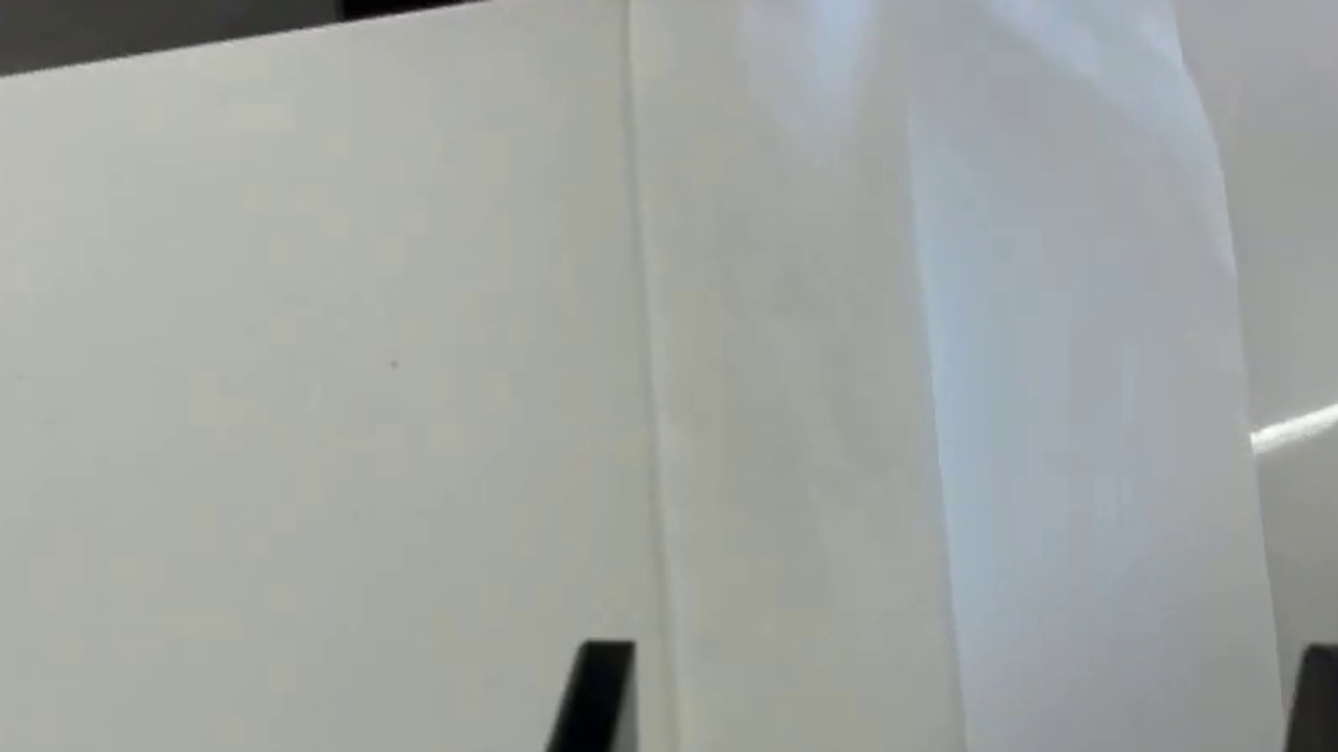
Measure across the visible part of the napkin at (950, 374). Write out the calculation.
Physical size ≈ 15.1 cm
Edges: (654, 396), (1241, 353)
Size in pixels = √((1241 − 654)² + (396 − 353)²) = 589 px
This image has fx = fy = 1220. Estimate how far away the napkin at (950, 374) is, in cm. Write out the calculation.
Depth = focal length × physical size / size in pixels = 1220 × 15.1 / 589 = 31.3 cm
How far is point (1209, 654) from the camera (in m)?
0.32
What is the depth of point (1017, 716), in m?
0.32
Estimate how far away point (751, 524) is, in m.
0.31
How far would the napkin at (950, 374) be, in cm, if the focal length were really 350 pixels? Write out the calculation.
Depth = focal length × physical size / size in pixels = 350 × 15.1 / 589 = 9.0 cm
